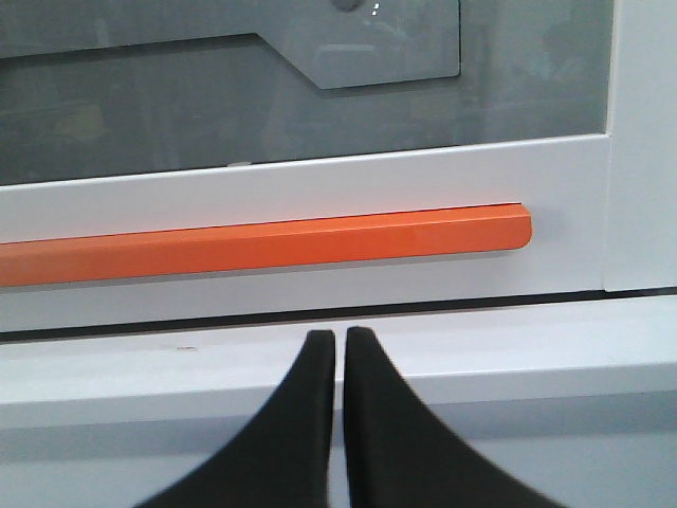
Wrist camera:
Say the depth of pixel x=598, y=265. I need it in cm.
34.0
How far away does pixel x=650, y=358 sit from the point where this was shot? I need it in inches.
11.6
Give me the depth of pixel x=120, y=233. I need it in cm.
34.3
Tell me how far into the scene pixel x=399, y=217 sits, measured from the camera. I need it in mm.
329
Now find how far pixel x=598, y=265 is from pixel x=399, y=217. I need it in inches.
5.2
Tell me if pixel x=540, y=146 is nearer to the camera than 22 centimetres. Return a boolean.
False
